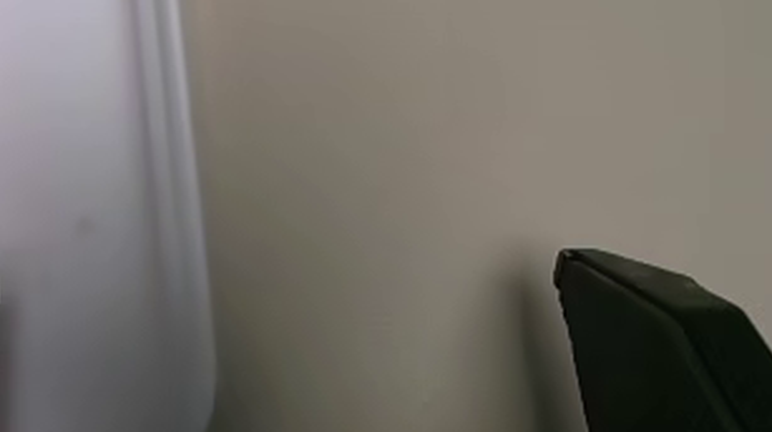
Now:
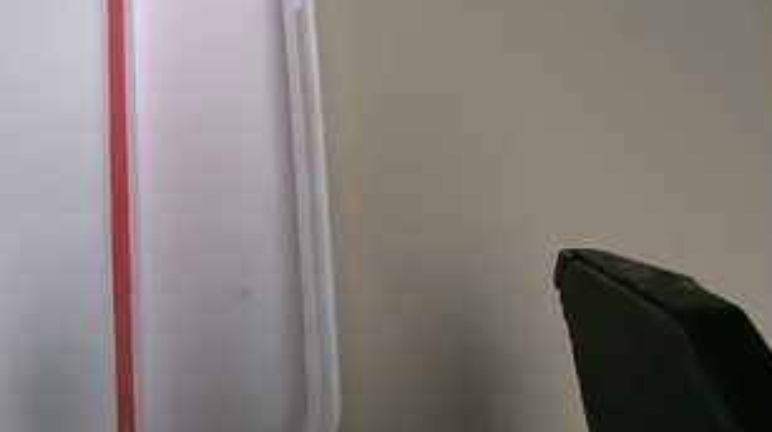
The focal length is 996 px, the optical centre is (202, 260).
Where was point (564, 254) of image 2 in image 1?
on the gripper
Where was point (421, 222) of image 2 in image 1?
out of view
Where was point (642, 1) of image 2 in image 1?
out of view
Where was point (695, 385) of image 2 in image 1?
on the gripper
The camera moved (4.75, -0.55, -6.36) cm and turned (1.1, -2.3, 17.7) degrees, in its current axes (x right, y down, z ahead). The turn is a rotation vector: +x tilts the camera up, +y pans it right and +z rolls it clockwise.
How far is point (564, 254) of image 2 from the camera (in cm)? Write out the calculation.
Same point in image 1: it moves with the camera, so can't triangulate
Estimated depth ~ 11.8 cm
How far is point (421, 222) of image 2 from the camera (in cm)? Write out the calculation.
Same point in image 1: out of view, so can't triangulate
Estimated depth ~ 18.6 cm
